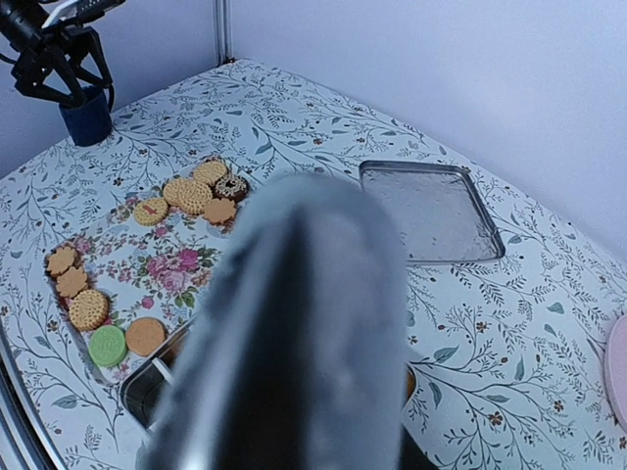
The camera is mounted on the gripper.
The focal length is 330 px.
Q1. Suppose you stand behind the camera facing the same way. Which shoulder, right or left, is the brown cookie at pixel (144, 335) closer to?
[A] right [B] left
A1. B

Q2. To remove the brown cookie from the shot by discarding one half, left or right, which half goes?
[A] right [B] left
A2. B

